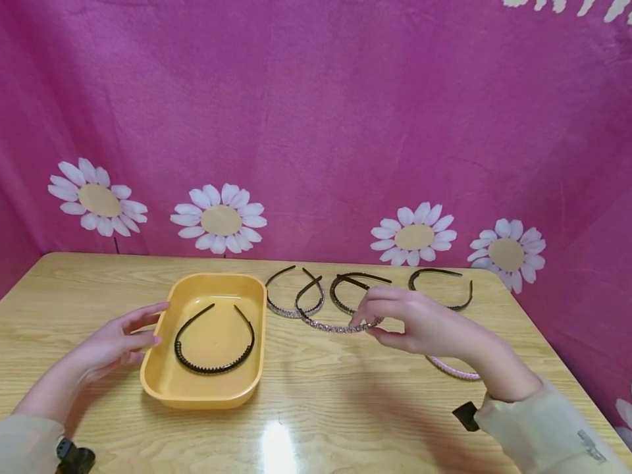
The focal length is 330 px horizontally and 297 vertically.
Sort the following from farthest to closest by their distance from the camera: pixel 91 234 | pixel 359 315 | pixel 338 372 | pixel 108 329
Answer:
pixel 91 234 > pixel 338 372 > pixel 108 329 > pixel 359 315

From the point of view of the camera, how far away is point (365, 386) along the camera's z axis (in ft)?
1.669

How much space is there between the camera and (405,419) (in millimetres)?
480

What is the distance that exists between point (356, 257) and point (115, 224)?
20.00 inches

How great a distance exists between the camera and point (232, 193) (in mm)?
610

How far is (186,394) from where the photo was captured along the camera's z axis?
452 mm

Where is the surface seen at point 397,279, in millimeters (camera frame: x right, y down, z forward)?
(170, 100, 710)

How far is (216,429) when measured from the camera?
1.413 ft

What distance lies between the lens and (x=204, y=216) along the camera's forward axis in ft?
2.068

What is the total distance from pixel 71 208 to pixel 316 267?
498mm

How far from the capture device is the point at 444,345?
1.132ft

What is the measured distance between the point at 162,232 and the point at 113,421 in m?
0.358

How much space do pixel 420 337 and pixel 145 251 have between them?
57.6 centimetres

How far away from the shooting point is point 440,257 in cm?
74.6

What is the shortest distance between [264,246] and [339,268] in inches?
6.77

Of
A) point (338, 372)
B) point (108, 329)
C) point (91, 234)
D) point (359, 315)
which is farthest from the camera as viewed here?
point (91, 234)

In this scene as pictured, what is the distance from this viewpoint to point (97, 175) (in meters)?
0.549

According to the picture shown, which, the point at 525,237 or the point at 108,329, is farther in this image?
the point at 525,237

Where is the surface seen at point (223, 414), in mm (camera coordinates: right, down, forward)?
(-128, 272, 447)

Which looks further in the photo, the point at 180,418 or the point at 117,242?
the point at 117,242

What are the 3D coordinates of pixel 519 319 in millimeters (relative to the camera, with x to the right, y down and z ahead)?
(390, 177, 669)

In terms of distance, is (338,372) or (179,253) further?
(179,253)

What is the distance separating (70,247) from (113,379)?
364 mm
